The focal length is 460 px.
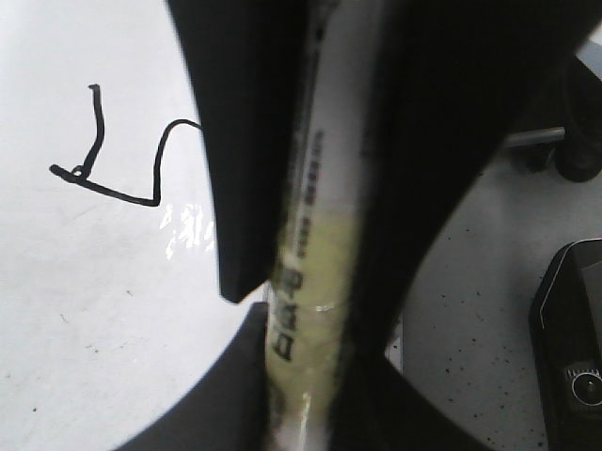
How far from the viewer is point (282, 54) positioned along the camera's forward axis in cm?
6.4

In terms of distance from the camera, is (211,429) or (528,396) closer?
(211,429)

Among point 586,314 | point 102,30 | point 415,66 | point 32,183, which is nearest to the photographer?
point 415,66

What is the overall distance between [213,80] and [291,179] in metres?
0.018

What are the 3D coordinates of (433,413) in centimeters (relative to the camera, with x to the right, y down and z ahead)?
(2.0, 3.1, 7.1)

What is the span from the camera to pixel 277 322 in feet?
0.250

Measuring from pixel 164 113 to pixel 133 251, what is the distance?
79mm

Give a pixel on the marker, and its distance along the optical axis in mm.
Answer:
[315,264], 70 mm

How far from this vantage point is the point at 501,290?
3.372 feet

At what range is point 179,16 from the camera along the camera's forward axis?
0.064 meters

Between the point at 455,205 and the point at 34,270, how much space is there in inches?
7.91

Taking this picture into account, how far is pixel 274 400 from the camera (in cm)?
8.2

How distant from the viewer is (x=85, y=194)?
22.6 centimetres

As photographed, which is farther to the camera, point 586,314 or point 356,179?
point 586,314

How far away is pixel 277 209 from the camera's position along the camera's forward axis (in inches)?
3.00

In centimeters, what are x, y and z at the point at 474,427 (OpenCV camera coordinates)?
(32.5, 41.6, 88.1)

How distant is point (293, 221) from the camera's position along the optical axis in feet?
0.228

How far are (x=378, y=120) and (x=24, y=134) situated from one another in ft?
0.705
